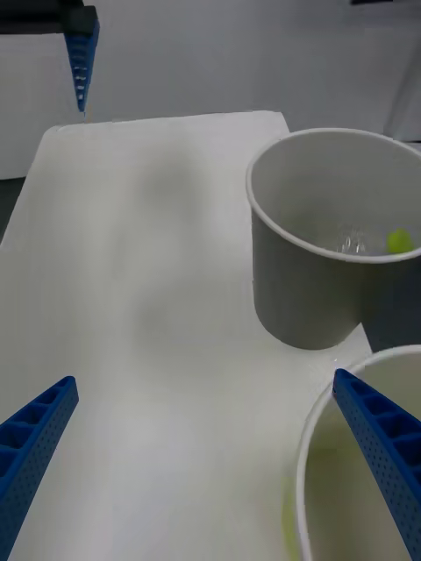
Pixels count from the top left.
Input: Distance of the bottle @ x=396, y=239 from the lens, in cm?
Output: 41.0 cm
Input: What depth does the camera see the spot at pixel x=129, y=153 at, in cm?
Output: 80.4 cm
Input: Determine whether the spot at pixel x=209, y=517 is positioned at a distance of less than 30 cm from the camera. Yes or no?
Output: no
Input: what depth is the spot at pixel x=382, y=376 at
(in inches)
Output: 10.2 in
